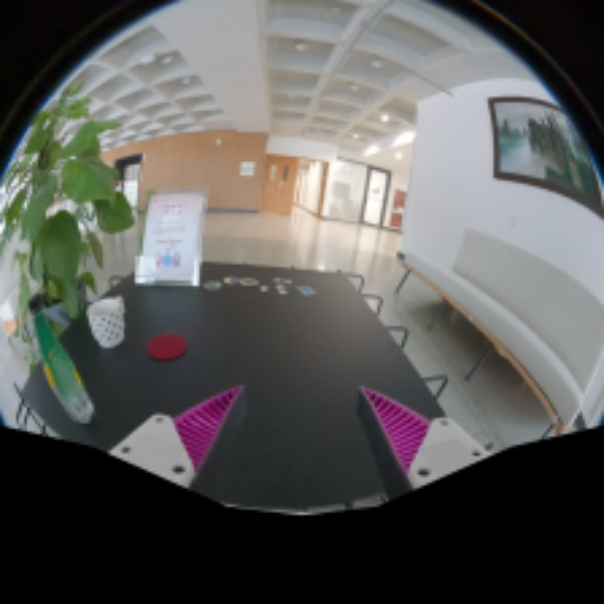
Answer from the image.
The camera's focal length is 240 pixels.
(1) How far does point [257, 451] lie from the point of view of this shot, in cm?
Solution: 26.8
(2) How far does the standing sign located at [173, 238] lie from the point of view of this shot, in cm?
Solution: 67.5
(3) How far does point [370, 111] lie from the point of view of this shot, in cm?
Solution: 347.6
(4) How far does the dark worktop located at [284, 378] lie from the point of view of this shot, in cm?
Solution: 41.6
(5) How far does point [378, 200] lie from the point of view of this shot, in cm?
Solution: 618.4
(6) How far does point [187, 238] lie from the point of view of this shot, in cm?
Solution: 68.6
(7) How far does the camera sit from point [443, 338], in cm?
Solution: 166.3
